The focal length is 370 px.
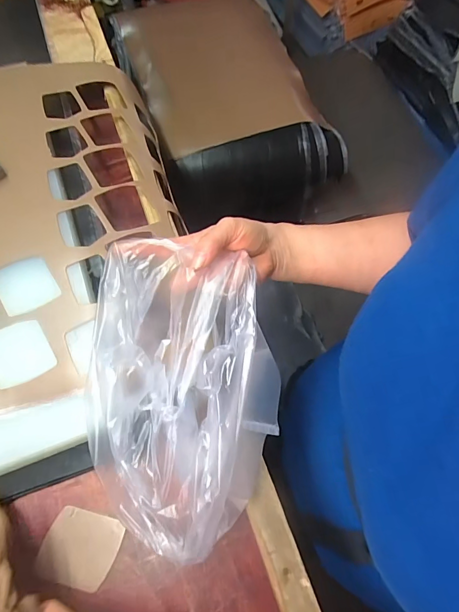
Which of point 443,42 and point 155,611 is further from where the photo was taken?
point 443,42

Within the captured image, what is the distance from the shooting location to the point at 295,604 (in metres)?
0.324

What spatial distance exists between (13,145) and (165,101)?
90.2 centimetres

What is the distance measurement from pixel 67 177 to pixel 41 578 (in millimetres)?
473

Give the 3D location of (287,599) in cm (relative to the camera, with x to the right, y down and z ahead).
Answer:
(5.1, 25.6, 32.6)

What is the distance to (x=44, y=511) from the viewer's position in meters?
0.371

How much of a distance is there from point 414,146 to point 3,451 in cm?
166.6

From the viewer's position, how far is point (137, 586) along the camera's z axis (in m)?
0.346

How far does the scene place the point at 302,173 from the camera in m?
1.258

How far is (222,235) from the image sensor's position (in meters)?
0.331

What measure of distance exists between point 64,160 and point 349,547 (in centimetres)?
56.5

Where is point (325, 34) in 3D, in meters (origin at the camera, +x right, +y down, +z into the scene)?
(0.484, -1.370, 1.881)

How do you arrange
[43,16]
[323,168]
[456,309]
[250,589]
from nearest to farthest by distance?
[456,309]
[250,589]
[43,16]
[323,168]

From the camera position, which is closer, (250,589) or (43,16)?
(250,589)

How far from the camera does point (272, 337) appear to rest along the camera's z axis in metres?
1.369

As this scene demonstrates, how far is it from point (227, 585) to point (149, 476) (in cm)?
13.5

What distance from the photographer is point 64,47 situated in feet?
2.237

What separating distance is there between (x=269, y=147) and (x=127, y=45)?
0.632 meters

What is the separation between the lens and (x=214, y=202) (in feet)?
4.187

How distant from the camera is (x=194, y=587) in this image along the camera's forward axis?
1.137ft

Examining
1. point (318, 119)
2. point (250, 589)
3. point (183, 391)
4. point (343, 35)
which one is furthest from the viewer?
point (343, 35)

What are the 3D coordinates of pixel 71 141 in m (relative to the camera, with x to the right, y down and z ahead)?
(-0.246, -0.256, 0.580)

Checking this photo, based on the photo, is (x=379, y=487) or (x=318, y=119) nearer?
(x=379, y=487)
